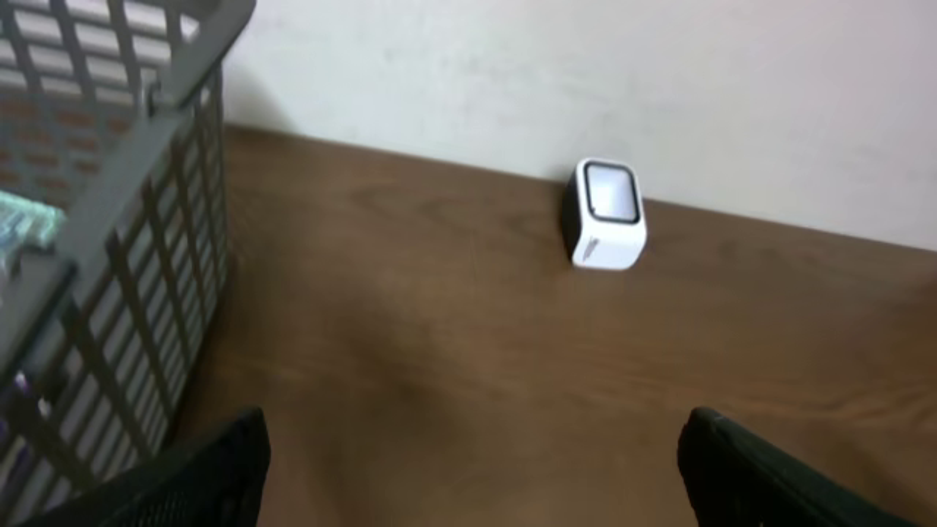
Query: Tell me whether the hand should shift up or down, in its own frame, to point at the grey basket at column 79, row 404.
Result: Down.
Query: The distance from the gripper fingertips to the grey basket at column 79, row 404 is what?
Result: 20 centimeters.
